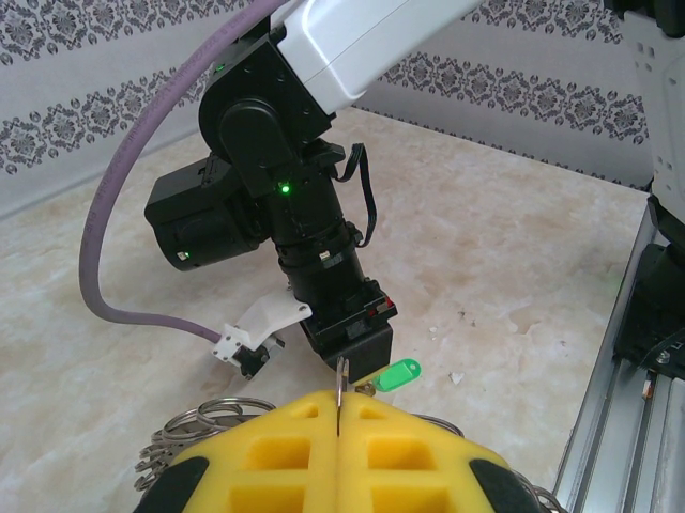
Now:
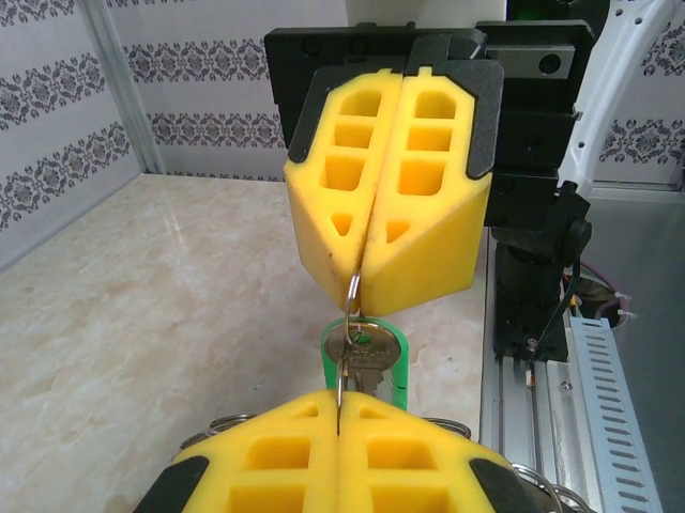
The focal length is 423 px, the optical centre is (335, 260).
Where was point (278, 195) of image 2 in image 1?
[417, 140]
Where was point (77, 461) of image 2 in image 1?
[200, 320]
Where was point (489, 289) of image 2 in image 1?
[624, 288]
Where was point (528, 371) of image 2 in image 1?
[647, 381]
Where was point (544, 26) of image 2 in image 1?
moved
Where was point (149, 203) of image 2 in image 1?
hidden
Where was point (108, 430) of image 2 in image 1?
[228, 304]
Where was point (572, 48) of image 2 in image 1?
moved
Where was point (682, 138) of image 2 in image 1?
out of view
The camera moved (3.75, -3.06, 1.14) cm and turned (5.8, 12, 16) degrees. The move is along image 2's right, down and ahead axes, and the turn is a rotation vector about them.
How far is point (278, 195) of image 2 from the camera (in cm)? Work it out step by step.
Match in image 1: (417, 140)
Lens distortion: small
Without the rotation = (417, 140) rotated by (-5.8, -12, -16) degrees = (299, 181)
Parallax in x = 299 − 278 = 21 px
Pixels from centre = 299 − 335 = -36 px
Depth = (focal length × move right − pixels from centre × move ahead) / parallax = (423 × 3.75 − (-36) × 1.14) / 21 = (1586.25 − (-41.04)) / 21 = 1627.29 / 21 = 77.5 cm
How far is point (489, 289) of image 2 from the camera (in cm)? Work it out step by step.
Match in image 1: (624, 288)
Lens distortion: small
Without the rotation = (624, 288) rotated by (-5.8, -12, -16) degrees = (513, 264)
Parallax in y = 264 − 289 = -25 px
Pixels from centre = 264 − 260 = 4 px
Depth = (focal length × move down − pixels from centre × move ahead) / parallax = (423 × (-3.06) − 4 × 1.14) / (-25) = (-1294.38 − 4.56) / (-25) = -1298.94 / (-25) = 52.0 cm
